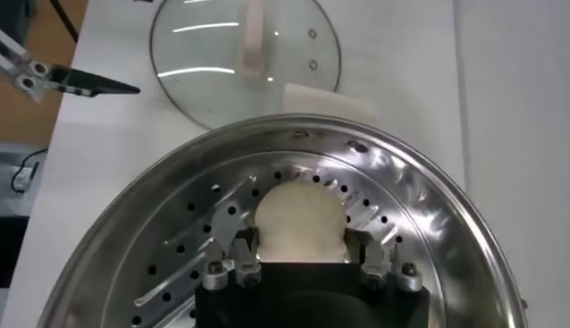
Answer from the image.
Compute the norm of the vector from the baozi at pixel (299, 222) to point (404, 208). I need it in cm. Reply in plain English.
The straight-line distance between the baozi at pixel (299, 222) and point (404, 208) is 10.1 centimeters.
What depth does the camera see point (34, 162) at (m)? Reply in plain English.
Point (34, 162) has a depth from the camera of 0.781 meters.
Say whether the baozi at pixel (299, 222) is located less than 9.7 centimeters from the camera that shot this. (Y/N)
N.
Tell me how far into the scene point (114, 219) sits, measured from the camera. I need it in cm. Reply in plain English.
The distance between the lens and point (114, 219) is 23.0 centimeters.
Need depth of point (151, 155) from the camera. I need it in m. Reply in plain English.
From where the picture was taken, point (151, 155) is about 0.383 meters away.
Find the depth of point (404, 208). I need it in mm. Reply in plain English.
In camera coordinates, point (404, 208) has a depth of 260 millimeters.
